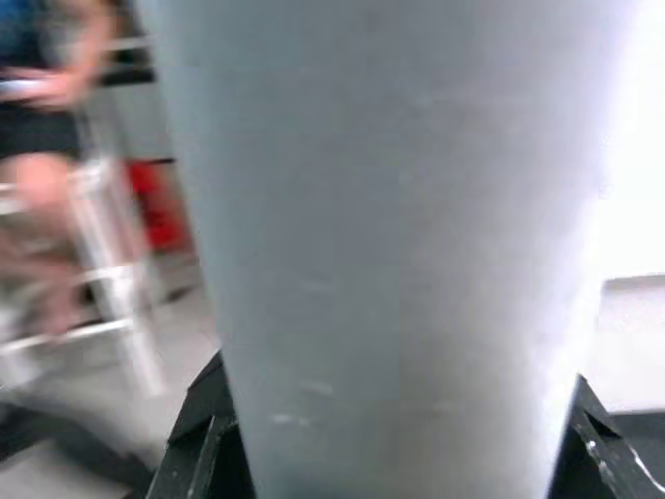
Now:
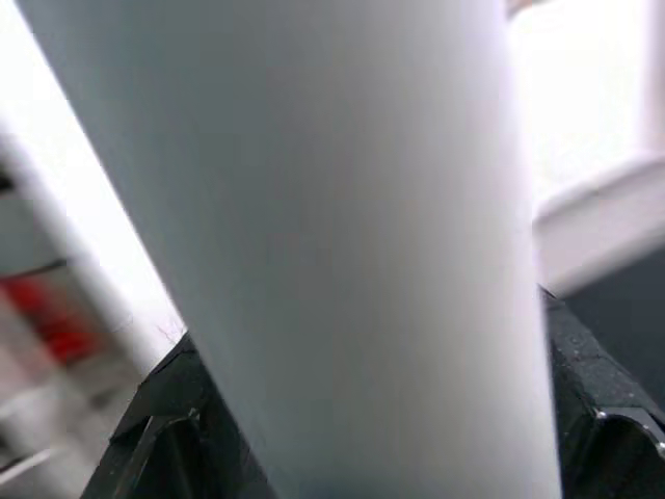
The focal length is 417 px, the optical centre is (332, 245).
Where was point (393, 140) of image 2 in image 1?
out of view
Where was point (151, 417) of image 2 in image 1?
on the gripper
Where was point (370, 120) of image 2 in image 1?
out of view
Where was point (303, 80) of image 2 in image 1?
out of view
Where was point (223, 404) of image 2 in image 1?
on the gripper
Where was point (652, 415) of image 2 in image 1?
on the gripper
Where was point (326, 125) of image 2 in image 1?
out of view
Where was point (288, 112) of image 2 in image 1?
out of view
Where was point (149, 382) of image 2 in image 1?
on the gripper
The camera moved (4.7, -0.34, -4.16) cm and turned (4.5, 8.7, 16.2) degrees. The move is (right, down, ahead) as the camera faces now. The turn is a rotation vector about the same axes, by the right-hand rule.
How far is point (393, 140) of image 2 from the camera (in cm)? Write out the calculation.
Match in image 1: out of view, so can't triangulate
Estimated depth: about 4.3 cm
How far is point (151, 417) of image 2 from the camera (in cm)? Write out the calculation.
Match in image 1: it moves with the camera, so can't triangulate
Estimated depth: about 6.3 cm
